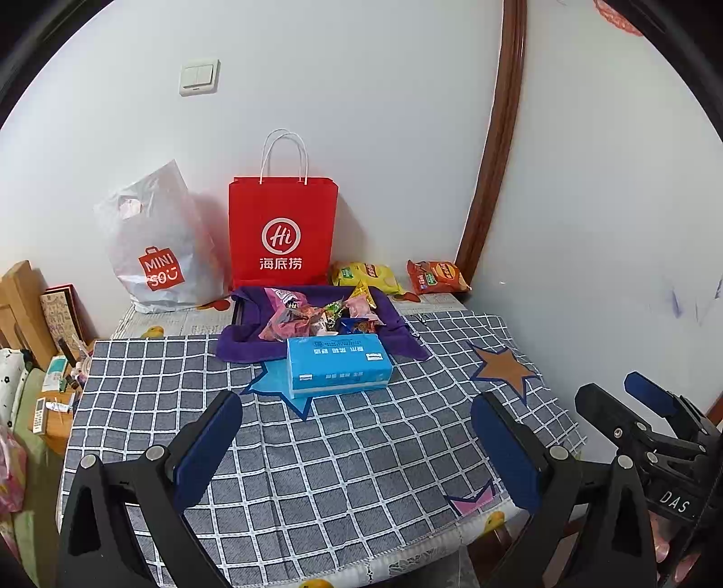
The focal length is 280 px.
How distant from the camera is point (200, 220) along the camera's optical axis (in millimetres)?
507

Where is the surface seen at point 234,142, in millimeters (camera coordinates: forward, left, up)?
(492, 273, 383)

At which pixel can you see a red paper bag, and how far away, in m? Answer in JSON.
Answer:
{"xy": [283, 230], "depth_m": 0.560}

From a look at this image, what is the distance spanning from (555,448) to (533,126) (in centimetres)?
82.5

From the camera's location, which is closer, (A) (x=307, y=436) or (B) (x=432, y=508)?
(B) (x=432, y=508)

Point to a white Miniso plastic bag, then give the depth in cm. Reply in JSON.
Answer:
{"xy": [158, 253], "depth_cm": 44.8}

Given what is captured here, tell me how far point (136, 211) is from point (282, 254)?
1.102ft

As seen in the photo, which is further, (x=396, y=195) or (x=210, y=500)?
(x=396, y=195)

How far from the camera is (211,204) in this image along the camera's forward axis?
56.0cm

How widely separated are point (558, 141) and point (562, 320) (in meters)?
0.454

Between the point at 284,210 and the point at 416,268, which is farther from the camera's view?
the point at 416,268

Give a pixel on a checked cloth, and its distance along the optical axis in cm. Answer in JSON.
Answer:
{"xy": [343, 452], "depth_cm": 33.3}

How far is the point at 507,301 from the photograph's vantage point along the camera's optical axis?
723 millimetres

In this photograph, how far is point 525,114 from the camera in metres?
0.518

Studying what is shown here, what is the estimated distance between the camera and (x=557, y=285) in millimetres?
545

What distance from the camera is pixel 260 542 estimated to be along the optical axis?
0.705 ft

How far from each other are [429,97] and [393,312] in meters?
0.570

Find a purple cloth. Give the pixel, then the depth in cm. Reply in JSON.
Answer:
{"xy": [246, 346], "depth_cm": 43.7}

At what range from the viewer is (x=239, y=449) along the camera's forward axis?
309 millimetres

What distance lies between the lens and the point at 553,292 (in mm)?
560

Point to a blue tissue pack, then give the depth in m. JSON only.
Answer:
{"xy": [336, 367], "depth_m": 0.403}

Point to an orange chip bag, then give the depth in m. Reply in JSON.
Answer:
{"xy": [436, 276], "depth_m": 0.792}

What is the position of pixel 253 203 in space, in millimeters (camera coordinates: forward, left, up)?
(505, 209, 224)
